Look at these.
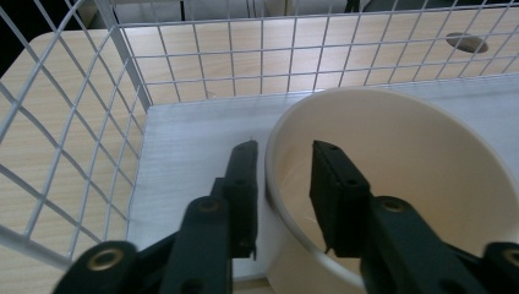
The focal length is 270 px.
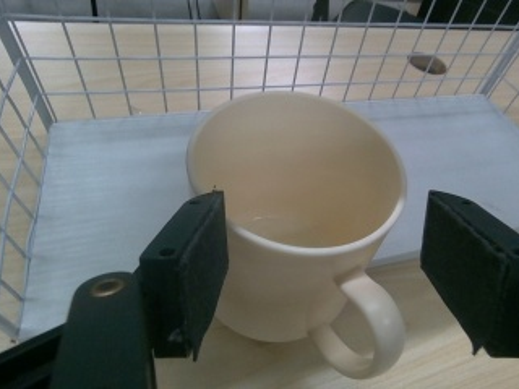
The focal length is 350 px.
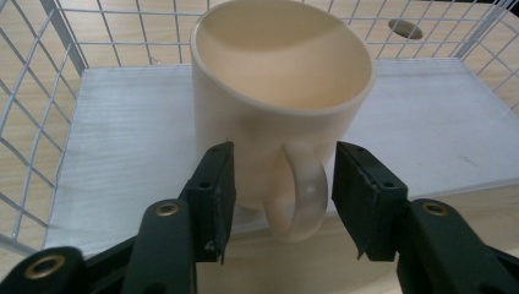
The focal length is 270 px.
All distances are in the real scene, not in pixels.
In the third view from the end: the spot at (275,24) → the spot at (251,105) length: 17 centimetres.
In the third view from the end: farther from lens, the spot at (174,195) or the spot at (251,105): The spot at (251,105).
